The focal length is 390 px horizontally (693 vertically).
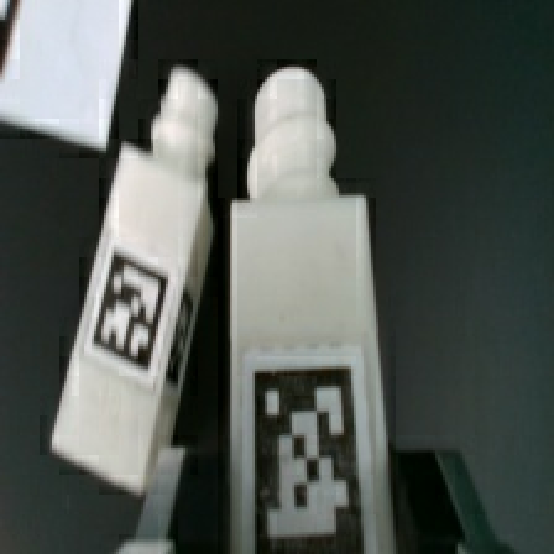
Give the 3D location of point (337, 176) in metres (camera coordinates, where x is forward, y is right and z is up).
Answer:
(0.175, 0.025, 0.024)

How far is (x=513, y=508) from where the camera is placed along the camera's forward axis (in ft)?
0.518

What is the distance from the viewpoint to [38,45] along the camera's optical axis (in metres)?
0.175

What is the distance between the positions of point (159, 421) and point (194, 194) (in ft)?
0.147

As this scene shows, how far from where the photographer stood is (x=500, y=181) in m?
0.179

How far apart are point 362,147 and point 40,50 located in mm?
146

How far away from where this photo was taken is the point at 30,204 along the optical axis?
0.165 m

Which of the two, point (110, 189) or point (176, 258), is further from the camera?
point (110, 189)

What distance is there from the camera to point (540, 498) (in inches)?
6.26

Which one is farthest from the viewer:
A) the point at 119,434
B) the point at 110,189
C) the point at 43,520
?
the point at 110,189

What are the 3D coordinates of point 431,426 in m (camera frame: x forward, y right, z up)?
(0.161, 0.062, -0.036)

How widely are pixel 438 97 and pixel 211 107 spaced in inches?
4.18

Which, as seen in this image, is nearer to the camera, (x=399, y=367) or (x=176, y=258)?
(x=176, y=258)

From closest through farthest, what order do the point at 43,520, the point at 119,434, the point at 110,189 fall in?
the point at 119,434, the point at 43,520, the point at 110,189

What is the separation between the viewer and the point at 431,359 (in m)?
0.165

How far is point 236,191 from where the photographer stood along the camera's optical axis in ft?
0.563

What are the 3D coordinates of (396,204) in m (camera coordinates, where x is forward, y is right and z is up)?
(0.175, 0.052, 0.017)

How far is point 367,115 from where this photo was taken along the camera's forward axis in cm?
18.1

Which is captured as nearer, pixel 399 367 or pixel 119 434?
pixel 119 434

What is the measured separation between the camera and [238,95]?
0.179m

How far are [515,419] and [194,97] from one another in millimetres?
151

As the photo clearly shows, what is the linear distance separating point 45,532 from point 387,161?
0.163 metres

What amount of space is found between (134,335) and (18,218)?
75mm
